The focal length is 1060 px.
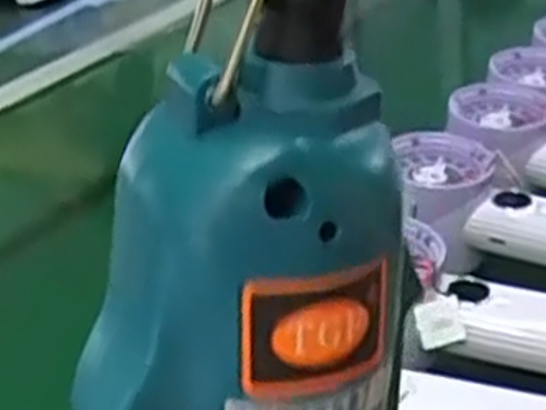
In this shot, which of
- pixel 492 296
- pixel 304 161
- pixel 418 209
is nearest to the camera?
pixel 304 161

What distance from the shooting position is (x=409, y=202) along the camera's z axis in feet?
1.824

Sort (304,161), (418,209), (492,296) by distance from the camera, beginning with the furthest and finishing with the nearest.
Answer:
1. (418,209)
2. (492,296)
3. (304,161)

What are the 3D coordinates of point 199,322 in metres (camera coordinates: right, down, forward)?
(-0.009, 0.014, 0.127)

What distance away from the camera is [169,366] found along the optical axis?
12.9 centimetres

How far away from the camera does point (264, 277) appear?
0.409 ft

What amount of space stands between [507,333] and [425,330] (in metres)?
0.037

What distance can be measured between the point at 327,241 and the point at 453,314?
0.360m

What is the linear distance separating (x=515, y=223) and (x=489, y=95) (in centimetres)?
13.6

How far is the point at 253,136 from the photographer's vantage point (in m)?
0.126

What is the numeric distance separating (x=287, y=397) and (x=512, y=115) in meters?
0.544

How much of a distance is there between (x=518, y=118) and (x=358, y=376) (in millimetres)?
539

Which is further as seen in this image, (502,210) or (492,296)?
(502,210)

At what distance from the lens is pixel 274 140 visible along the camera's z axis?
125mm

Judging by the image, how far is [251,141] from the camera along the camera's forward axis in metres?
0.126

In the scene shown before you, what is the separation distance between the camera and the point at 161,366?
129mm

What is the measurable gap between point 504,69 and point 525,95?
7.8 cm

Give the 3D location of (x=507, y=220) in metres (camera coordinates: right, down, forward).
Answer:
(0.124, 0.008, 0.556)

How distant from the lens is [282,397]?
13.1cm

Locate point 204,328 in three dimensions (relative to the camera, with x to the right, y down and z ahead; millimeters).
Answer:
(-8, 15, 127)

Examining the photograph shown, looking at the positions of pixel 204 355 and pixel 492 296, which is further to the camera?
pixel 492 296

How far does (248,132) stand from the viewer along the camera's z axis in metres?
0.126

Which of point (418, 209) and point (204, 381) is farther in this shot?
point (418, 209)
